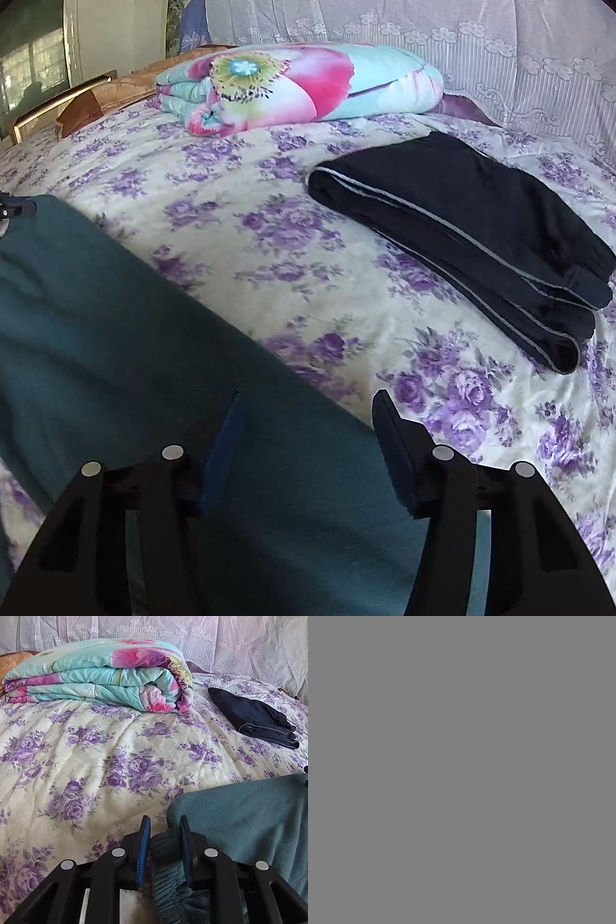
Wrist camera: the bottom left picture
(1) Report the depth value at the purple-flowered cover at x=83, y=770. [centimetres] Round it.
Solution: 17 cm.
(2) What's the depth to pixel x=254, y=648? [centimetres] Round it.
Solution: 46 cm.
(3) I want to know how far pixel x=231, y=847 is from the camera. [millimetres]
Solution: 121 mm.
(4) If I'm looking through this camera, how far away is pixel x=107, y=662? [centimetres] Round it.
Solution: 25 cm.
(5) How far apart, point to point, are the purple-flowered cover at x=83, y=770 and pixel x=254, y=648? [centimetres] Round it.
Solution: 76 cm.
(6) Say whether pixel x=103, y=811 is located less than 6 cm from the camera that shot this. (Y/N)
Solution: N.
